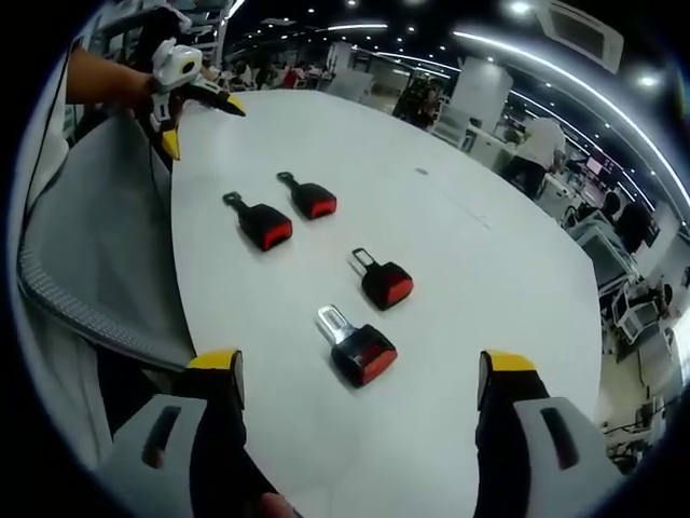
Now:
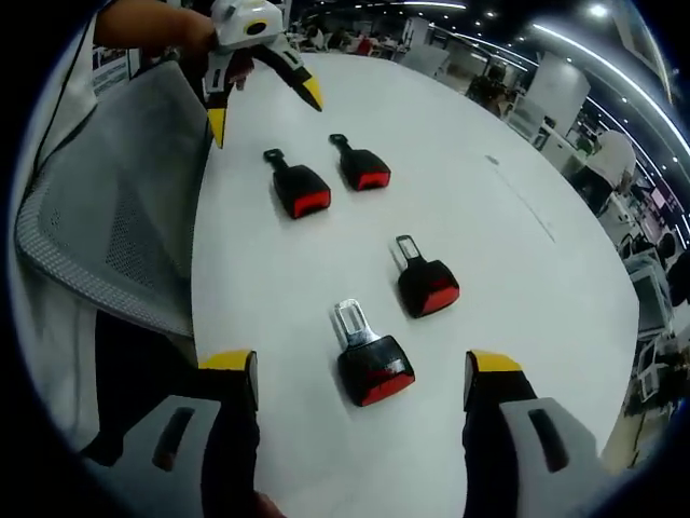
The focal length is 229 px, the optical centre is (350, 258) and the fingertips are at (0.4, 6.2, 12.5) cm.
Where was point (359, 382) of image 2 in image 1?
[354, 367]
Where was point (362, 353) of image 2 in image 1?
[349, 343]
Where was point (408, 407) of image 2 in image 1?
[397, 379]
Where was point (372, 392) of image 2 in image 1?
[366, 372]
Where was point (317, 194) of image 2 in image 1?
[280, 227]
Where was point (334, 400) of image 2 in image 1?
[336, 386]
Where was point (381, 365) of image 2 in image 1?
[367, 349]
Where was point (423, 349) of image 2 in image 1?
[396, 330]
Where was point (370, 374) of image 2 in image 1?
[361, 359]
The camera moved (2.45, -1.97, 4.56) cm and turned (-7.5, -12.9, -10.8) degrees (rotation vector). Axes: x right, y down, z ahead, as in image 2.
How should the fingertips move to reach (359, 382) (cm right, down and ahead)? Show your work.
Match in image 1: (354, 367)
Lens distortion: too large to triangulate
Depth by eye ≈ 15.1 cm
Right of the camera ≈ 0.6 cm
Down from the camera ≈ 9.1 cm
Offset = (right, down, depth) − fingertips = (0.6, 9.1, 15.1) − (0.4, 6.2, 12.5) = (0.2, 2.9, 2.6) cm
Would closing now pinch that exact spot? no
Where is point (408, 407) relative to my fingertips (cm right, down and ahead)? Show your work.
Match in image 1: (397, 379)
Lens distortion: too large to triangulate
Depth by eye ≈ 16.4 cm
Right of the camera ≈ 5.0 cm
Down from the camera ≈ 13.0 cm
Offset = (right, down, depth) − fingertips = (5.0, 13.0, 16.4) − (0.4, 6.2, 12.5) = (4.6, 6.8, 3.9) cm
Would closing now pinch that exact spot? no
